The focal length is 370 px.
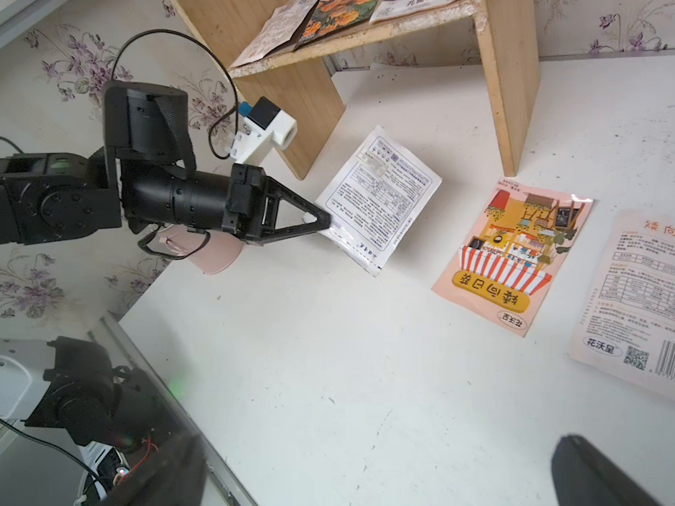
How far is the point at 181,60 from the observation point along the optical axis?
742 millimetres

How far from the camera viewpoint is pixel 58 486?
0.542 metres

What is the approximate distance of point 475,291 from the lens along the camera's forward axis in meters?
0.398

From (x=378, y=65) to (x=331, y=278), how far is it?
542mm

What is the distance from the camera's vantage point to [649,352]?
0.950ft

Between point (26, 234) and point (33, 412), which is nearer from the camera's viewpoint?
point (26, 234)

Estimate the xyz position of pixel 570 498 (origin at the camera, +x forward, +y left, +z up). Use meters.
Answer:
(0.084, -0.056, -0.055)

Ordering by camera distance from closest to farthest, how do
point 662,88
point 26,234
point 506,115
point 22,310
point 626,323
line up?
point 626,323 → point 26,234 → point 506,115 → point 662,88 → point 22,310

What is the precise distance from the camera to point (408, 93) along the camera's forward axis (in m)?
0.696

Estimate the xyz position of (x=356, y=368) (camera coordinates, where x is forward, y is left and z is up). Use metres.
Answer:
(0.420, -0.023, -0.123)

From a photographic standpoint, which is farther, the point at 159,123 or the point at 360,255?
the point at 360,255

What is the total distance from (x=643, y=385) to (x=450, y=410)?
161 millimetres

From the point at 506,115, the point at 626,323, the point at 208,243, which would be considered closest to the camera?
the point at 626,323

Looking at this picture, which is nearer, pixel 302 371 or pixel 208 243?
pixel 302 371

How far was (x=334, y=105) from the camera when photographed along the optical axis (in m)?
0.744

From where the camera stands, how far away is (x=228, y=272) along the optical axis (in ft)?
2.111

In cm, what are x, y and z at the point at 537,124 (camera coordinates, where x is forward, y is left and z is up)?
(49.5, -28.6, 17.1)

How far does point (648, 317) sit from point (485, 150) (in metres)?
0.292

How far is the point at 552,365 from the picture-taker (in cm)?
32.2

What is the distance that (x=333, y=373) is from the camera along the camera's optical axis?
1.414 feet

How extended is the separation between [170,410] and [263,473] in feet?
0.608

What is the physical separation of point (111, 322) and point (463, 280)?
2.131 ft

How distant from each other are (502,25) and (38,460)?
82.7 cm
